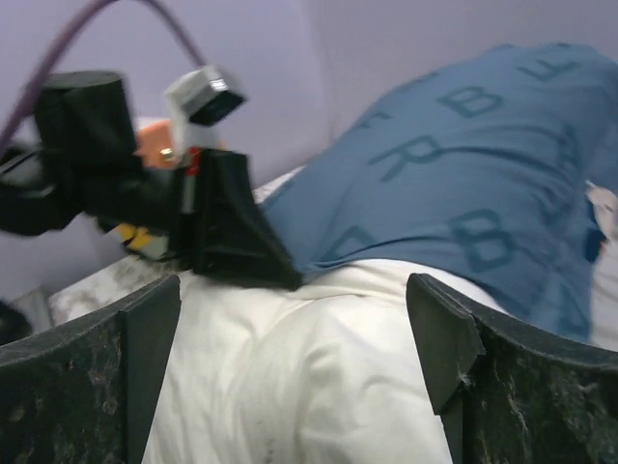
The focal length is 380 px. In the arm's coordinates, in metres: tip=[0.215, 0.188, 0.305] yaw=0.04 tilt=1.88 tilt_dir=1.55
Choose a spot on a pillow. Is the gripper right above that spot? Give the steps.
Pillow: at (290, 397)
Where the gripper would land: (326, 407)
Offset right in the picture ≈ -0.021 m
Offset up in the picture ≈ 0.016 m
Picture right, in the arm's axes = (cos(yaw), sin(yaw)) = (cos(0.04), sin(0.04)) = (0.999, 0.040)
Picture up, in the arm's axes = (-sin(yaw), cos(yaw)) = (-0.040, 0.999)
Move = offset right × picture right + offset up × picture up = -0.021 × (0.999, 0.040) + 0.016 × (-0.040, 0.999) = (-0.022, 0.015) m
Target = tip + move = (0.215, 0.188) + (-0.022, 0.015) = (0.193, 0.203) m
Distance to move = √((-0.022)² + 0.015²) = 0.027 m
Lined up (within 0.02 m)? 0.027 ≥ 0.02, so no
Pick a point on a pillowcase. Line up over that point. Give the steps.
Pillowcase: at (463, 184)
Where the gripper would land: (326, 407)
Offset right in the picture ≈ 0.124 m
Offset up in the picture ≈ 0.158 m
Picture right, in the arm's axes = (cos(yaw), sin(yaw)) = (cos(0.04), sin(0.04)) = (0.999, 0.040)
Picture up, in the arm's axes = (-sin(yaw), cos(yaw)) = (-0.040, 0.999)
Move = offset right × picture right + offset up × picture up = 0.124 × (0.999, 0.040) + 0.158 × (-0.040, 0.999) = (0.118, 0.163) m
Target = tip + move = (0.215, 0.188) + (0.118, 0.163) = (0.333, 0.351) m
Distance to move = √(0.118² + 0.163²) = 0.201 m
Already lined up (within 0.02 m)? 0.201 ≥ 0.02, so no
